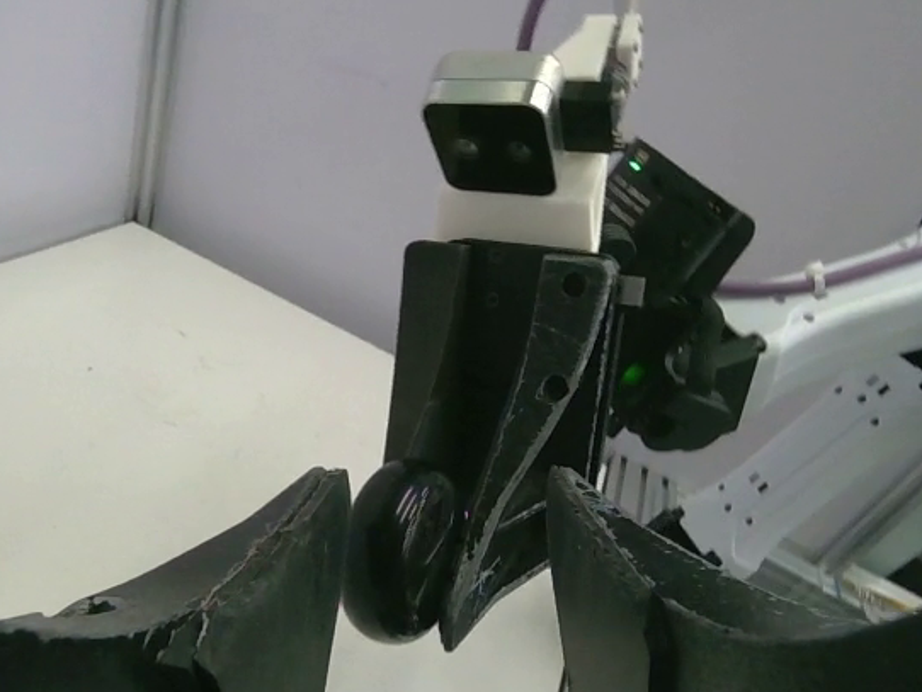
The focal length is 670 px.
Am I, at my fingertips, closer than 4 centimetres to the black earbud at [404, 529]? yes
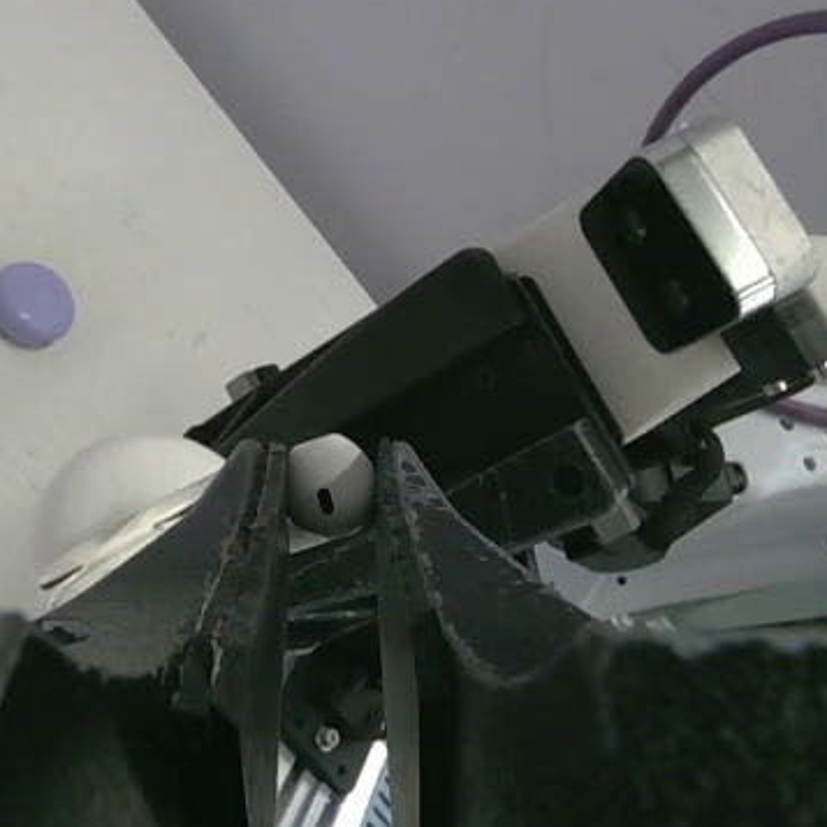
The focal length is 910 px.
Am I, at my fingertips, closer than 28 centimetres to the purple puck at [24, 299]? no
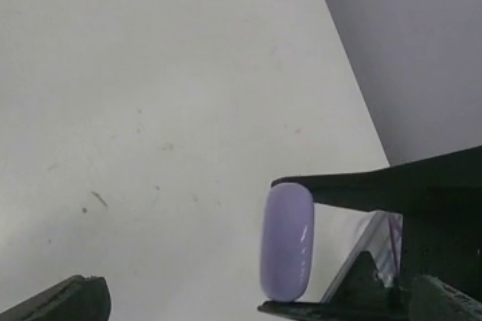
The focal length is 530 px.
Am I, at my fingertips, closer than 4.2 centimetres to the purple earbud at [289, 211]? no
